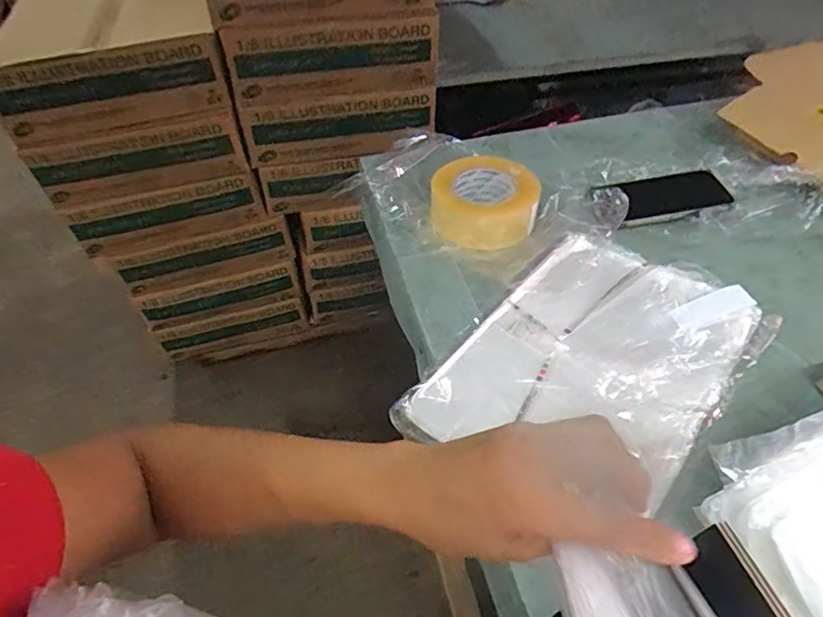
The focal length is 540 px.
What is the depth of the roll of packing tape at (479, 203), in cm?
65.6
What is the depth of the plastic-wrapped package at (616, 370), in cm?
50.8
